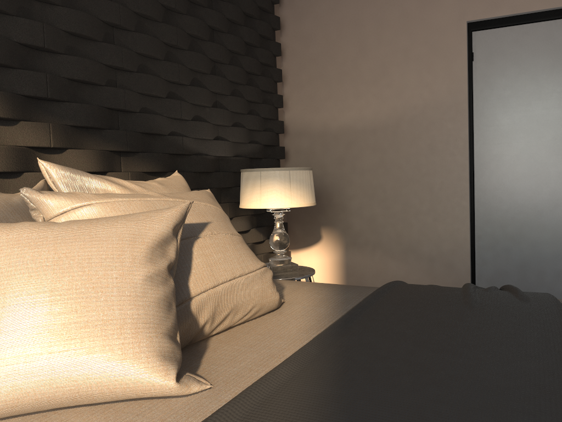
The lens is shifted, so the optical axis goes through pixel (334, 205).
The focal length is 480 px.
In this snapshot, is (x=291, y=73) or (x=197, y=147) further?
(x=291, y=73)

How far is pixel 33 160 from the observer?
6.33 feet

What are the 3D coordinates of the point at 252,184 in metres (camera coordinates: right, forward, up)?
(-0.47, 2.75, 0.12)

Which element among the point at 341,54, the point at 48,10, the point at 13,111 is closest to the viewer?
the point at 13,111

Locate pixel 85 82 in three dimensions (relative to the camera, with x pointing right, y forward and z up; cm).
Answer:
(-110, 214, 55)

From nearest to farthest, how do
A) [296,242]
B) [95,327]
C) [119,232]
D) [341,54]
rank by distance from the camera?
[95,327] → [119,232] → [341,54] → [296,242]

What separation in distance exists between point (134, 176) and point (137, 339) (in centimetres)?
163

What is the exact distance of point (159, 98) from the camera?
8.44 feet

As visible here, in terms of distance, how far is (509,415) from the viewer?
0.83 metres

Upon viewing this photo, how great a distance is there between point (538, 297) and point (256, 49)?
2.64 metres

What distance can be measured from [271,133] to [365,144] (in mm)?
721

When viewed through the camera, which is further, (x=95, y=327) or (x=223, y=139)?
(x=223, y=139)

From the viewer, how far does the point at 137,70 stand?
2.42 metres

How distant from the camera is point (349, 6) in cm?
368

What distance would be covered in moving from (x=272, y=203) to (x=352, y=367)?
1.76m

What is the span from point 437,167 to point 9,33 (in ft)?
8.56

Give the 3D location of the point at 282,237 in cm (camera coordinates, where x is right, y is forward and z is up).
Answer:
(-31, 290, -19)

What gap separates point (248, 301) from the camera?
4.52ft

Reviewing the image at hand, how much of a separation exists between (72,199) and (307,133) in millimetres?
2752

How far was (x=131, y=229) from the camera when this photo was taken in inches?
41.3

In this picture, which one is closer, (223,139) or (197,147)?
(197,147)

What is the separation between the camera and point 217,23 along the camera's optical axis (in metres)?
3.01

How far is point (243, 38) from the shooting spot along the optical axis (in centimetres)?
331
